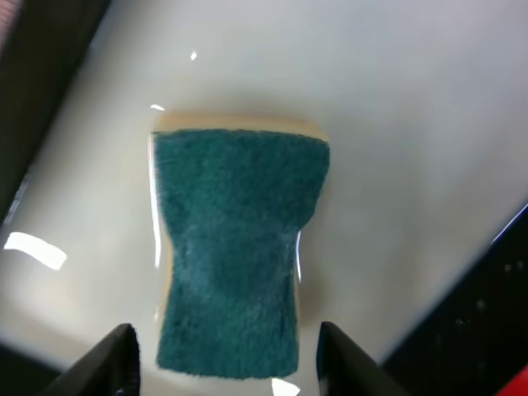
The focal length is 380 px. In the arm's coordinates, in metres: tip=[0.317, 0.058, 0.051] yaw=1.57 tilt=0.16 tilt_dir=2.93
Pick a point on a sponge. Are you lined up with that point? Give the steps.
Sponge: at (242, 164)
Where the gripper would land: (223, 281)
Error right in the image ≈ 0.006 m
Error up in the image ≈ 0.039 m
Image right, in the arm's axes = (cos(yaw), sin(yaw)) = (cos(1.57), sin(1.57)) = (0.001, 1.000)
Image up, in the arm's axes = (-sin(yaw), cos(yaw)) = (-1.000, 0.001)
Move = error right × image right + error up × image up = 0.006 × (0.001, 1.000) + 0.039 × (-1.000, 0.001) = (-0.039, 0.006) m
Target = tip + move = (0.317, 0.058) + (-0.039, 0.006) = (0.278, 0.064) m
Distance to move = √((-0.039)² + 0.006²) = 0.039 m
Lined up (within 0.02 m)? 0.039 ≥ 0.02, so no
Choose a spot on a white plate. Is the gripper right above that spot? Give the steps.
White plate: at (446, 87)
Where the gripper would land: (223, 281)
Error right in the image ≈ 0.081 m
Error up in the image ≈ 0.063 m
Image right, in the arm's axes = (cos(yaw), sin(yaw)) = (cos(1.57), sin(1.57)) = (0.001, 1.000)
Image up, in the arm's axes = (-sin(yaw), cos(yaw)) = (-1.000, 0.001)
Move = error right × image right + error up × image up = 0.081 × (0.001, 1.000) + 0.063 × (-1.000, 0.001) = (-0.063, 0.081) m
Target = tip + move = (0.317, 0.058) + (-0.063, 0.081) = (0.254, 0.139) m
Distance to move = √((-0.063)² + 0.081²) = 0.103 m
Lined up (within 0.02 m)? 0.103 ≥ 0.02, so no
